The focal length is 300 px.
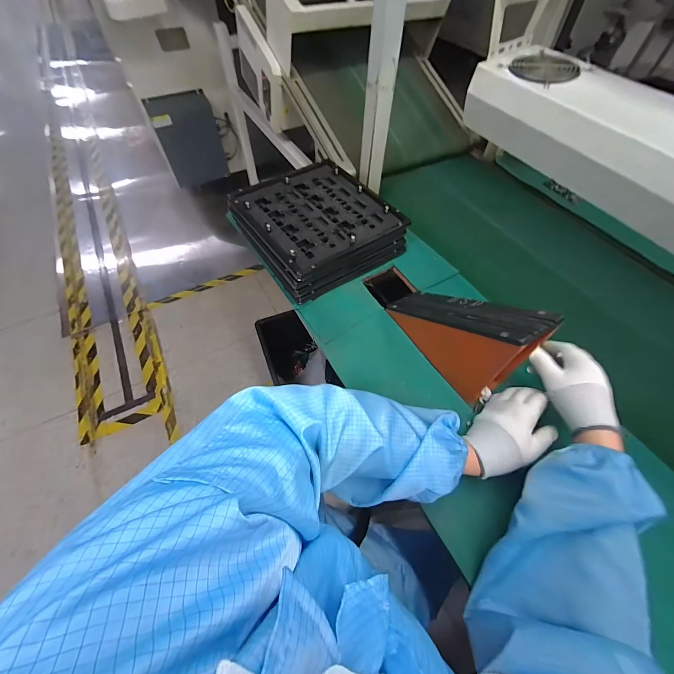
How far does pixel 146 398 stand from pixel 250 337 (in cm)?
47.7

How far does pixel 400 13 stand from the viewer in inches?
19.56

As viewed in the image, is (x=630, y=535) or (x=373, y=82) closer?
(x=630, y=535)

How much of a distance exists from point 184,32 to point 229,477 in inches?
80.31

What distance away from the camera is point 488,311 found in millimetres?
419

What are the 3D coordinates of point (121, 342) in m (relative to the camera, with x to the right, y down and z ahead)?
(-0.971, 0.026, 1.364)

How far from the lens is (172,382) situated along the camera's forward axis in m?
1.254

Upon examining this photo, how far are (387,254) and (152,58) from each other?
173.5cm

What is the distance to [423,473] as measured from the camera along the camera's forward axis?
36.0 cm

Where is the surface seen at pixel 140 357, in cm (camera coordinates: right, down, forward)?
(-85.9, 9.0, 131.9)

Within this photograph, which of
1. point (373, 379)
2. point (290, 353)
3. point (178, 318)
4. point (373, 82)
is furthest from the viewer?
point (178, 318)

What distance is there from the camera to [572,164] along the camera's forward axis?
49.2cm

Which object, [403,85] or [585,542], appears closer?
[585,542]

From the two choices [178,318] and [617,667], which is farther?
[178,318]

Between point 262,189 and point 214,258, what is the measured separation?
1.177 metres

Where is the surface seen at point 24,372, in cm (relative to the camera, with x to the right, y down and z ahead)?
(-133.8, 15.3, 129.4)

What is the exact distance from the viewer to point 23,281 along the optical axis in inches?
58.20

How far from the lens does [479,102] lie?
1.872 ft

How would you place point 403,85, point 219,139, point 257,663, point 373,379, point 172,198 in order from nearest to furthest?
1. point 257,663
2. point 373,379
3. point 403,85
4. point 219,139
5. point 172,198

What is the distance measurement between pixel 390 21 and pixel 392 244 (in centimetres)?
35.6

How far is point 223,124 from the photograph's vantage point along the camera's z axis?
1.638 meters

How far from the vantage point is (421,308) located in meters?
0.507

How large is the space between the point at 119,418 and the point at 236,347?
513 millimetres
